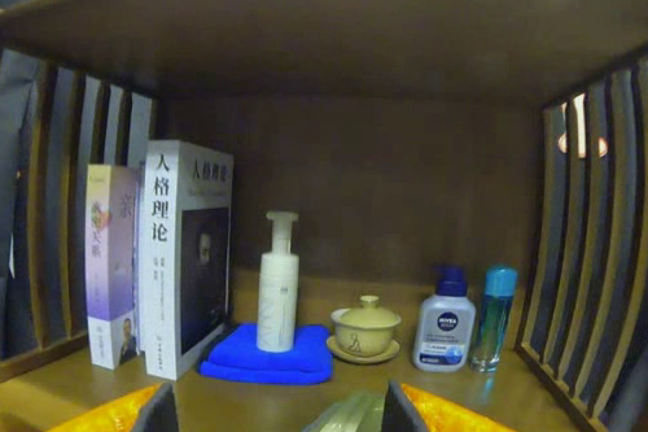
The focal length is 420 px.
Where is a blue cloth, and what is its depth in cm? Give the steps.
Pixel: (235, 363)
Edges: (210, 353), (331, 355)
Size in the image = √((331 - 210)² + (355 - 353)²) = 121 px
Physical size ≈ 12.7 cm
Depth = focal length · physical size / size in the image = 420 · 12.7 / 121 = 44.1 cm
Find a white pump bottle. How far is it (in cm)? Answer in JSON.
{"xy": [281, 266], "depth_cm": 46.5}
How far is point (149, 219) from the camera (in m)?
0.392
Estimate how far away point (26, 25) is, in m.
0.277
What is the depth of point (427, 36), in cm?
31.2
